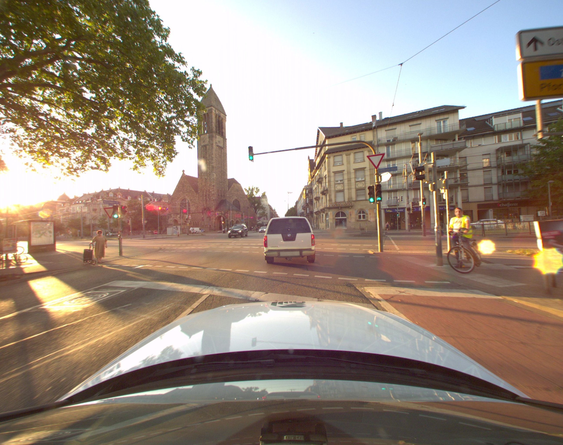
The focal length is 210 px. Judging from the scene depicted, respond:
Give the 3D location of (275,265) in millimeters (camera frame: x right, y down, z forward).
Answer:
(-325, 1482, 7178)

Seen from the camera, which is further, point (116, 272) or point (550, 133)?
point (116, 272)

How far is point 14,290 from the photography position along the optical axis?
5975 millimetres

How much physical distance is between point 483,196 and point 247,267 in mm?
44677

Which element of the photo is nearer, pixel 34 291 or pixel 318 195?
pixel 34 291

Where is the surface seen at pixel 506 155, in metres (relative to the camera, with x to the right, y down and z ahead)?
(34.54, -10.08, 32.94)

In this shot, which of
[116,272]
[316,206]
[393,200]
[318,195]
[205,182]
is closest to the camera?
[116,272]

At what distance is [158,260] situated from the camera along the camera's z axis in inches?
398

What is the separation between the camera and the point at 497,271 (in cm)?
522

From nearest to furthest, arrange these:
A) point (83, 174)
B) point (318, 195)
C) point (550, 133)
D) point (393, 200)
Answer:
point (550, 133) < point (83, 174) < point (393, 200) < point (318, 195)

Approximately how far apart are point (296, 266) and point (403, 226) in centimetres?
3960

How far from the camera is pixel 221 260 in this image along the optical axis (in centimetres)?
901

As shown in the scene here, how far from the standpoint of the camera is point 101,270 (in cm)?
843

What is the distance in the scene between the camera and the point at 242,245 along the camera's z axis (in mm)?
15817

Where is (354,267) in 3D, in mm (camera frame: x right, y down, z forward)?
(2265, 1478, 6870)

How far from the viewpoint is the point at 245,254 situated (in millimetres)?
10581

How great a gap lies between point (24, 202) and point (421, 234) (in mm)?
28828

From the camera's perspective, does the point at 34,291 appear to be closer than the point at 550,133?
No

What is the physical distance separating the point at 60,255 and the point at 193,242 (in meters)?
9.96

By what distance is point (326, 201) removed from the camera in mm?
45299

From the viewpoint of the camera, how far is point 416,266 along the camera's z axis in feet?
21.4

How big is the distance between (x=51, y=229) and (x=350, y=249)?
22447 mm

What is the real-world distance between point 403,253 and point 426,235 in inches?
417
